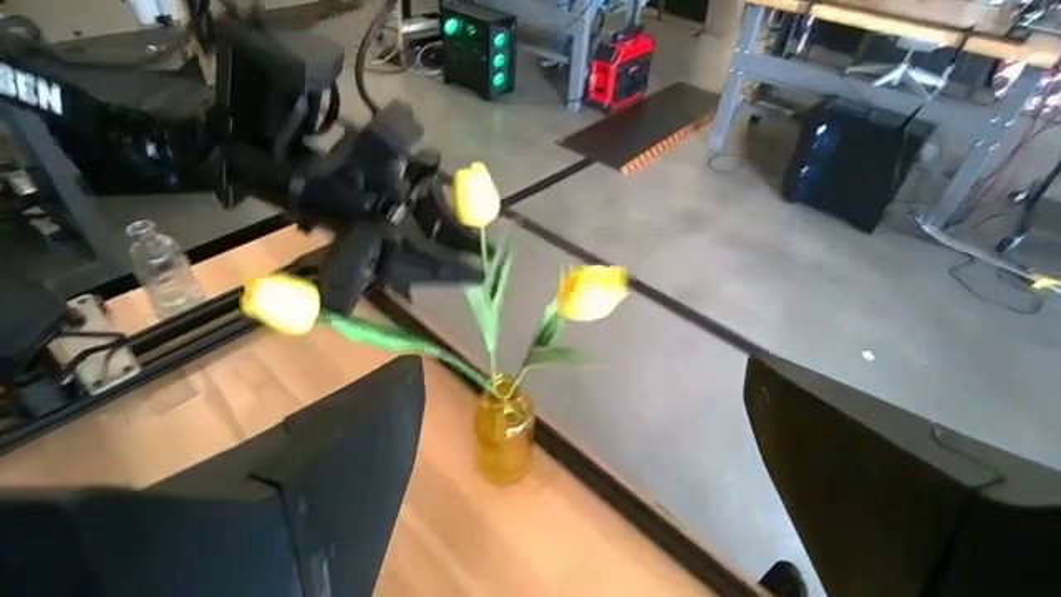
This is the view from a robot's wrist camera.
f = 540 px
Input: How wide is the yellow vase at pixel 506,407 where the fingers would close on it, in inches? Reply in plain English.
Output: Width-wise, the yellow vase at pixel 506,407 comes in at 2.4in.
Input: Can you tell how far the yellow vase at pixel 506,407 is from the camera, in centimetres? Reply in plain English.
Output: The yellow vase at pixel 506,407 has a depth from the camera of 52.7cm.
